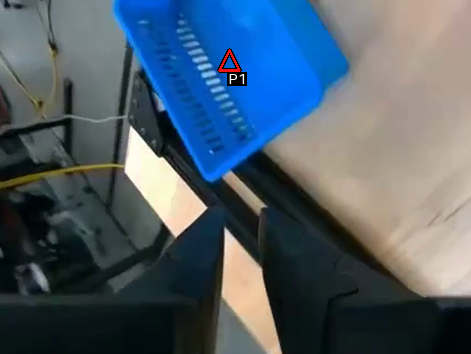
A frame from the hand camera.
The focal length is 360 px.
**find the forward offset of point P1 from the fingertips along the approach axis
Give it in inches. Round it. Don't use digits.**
Eight inches

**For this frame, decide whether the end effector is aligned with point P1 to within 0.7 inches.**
No

